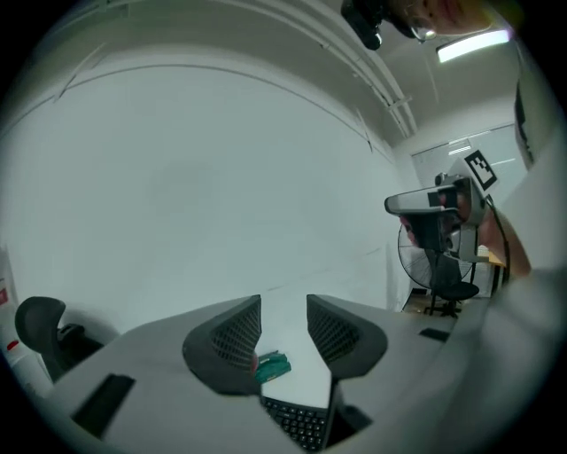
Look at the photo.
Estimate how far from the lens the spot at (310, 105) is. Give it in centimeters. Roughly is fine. 71 cm.
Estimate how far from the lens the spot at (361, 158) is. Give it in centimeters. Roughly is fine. 95 cm.
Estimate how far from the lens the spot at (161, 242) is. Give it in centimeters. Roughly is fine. 29 cm.
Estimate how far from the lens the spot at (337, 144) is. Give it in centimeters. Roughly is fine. 78 cm.
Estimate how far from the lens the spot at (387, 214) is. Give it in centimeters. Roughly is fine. 109 cm.
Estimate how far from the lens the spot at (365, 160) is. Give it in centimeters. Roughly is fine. 98 cm.
